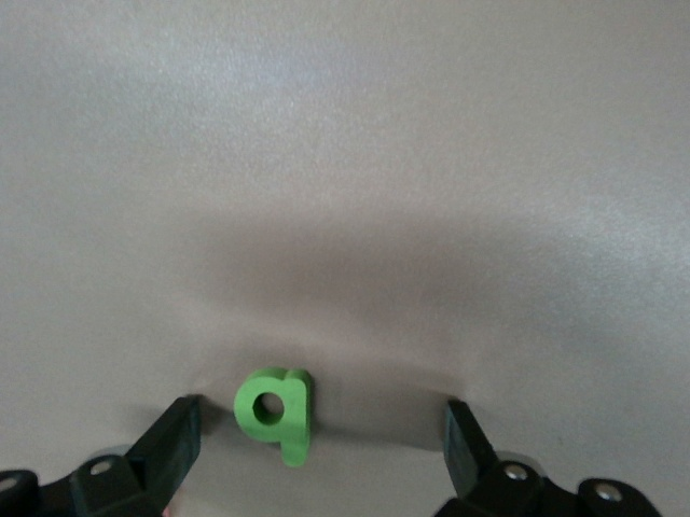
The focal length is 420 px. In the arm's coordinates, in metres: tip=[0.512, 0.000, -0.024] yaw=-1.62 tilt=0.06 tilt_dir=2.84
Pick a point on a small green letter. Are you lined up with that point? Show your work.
Small green letter: pixel (288, 428)
Going straight down, the gripper lands at: (322, 420)
Gap right in the image ~ -0.009 m
Gap up in the image ~ 0.011 m
Image right, in the arm's axes = (cos(yaw), sin(yaw)) = (cos(-1.62), sin(-1.62)) = (-0.049, -0.999)
Image up, in the arm's axes = (-sin(yaw), cos(yaw)) = (0.999, -0.049)
Move = gap right * image right + gap up * image up = -0.009 * (-0.049, -0.999) + 0.011 * (0.999, -0.049) = (0.011, 0.008) m
Target = tip + move = (0.512, 0.000) + (0.011, 0.008) = (0.523, 0.008) m
Distance to move = sqrt(0.011**2 + 0.008**2) = 0.014 m
Lined up (within 0.02 m)? 0.014 < 0.02, so yes
